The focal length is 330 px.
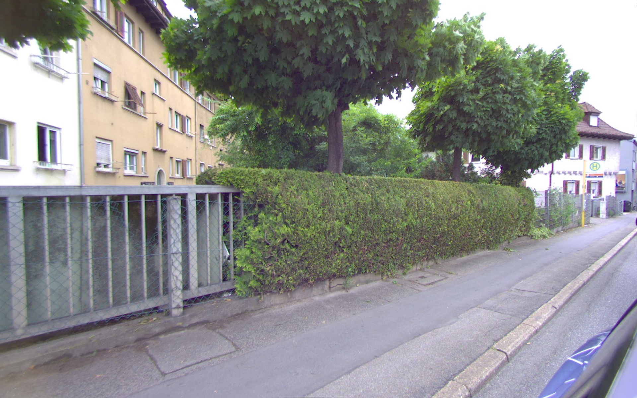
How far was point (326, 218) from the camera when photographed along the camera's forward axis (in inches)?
165

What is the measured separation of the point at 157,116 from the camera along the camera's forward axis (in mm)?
18407

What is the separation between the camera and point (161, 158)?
19.1 meters

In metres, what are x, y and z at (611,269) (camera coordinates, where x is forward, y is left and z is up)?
(6.98, -6.31, -1.51)

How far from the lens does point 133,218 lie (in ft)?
10.1

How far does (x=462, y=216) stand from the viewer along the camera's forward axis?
6.81 metres

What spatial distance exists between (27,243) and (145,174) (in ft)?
52.4

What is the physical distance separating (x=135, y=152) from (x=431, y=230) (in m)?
15.3

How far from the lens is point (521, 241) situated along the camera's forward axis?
9.97 metres

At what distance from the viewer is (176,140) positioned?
70.6 feet

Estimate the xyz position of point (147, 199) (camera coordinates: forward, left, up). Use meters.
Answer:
(2.99, 1.51, -0.04)

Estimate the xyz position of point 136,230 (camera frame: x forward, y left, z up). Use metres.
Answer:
(3.08, 1.66, -0.32)

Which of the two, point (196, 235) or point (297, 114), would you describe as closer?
point (196, 235)

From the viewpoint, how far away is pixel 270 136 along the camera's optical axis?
1223 centimetres

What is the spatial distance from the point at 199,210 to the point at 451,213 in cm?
490

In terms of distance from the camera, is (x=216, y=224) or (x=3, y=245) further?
(x=216, y=224)

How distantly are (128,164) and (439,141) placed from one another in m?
12.2

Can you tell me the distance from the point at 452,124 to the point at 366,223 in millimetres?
3597

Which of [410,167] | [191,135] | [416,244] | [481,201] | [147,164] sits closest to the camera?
[416,244]

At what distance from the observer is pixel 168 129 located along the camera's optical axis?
2011 centimetres

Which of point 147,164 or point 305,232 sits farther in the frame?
point 147,164

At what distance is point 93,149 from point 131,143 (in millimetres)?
2992

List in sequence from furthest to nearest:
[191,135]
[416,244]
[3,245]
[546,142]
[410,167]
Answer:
[191,135] → [410,167] → [546,142] → [416,244] → [3,245]
